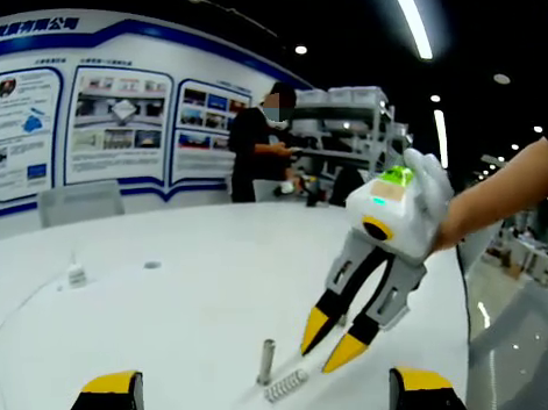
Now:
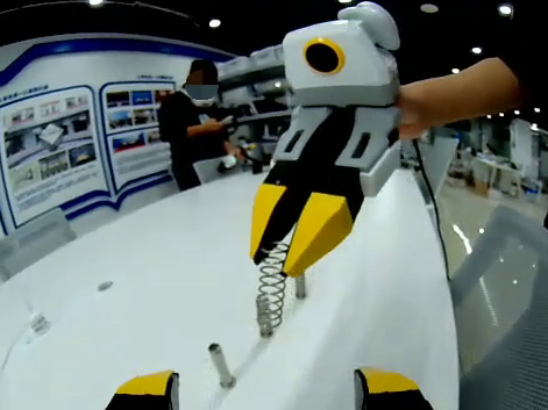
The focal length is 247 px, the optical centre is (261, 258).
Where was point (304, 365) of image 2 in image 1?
[334, 382]
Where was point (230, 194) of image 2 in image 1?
[285, 219]
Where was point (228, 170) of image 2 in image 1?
[284, 195]
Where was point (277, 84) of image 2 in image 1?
[346, 124]
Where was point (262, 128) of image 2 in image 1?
[322, 163]
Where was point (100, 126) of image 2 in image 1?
[172, 117]
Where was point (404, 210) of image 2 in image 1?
[441, 275]
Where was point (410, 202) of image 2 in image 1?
[447, 270]
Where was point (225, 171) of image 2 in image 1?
[280, 195]
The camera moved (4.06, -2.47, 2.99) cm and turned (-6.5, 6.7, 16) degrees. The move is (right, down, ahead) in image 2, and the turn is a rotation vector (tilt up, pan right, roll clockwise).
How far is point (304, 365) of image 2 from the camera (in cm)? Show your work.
In image 1: (334, 382)
Lens distortion: too large to triangulate
Depth ≈ 24.3 cm
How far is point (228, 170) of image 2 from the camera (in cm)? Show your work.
In image 1: (284, 195)
Lens distortion: small
Corrected for the turn = (284, 195) rotated by (6.5, -6.7, -16) degrees = (233, 164)
Disparity in y = 164 - 170 = -6 px, too small to triangulate
Depth ≈ 161.2 cm
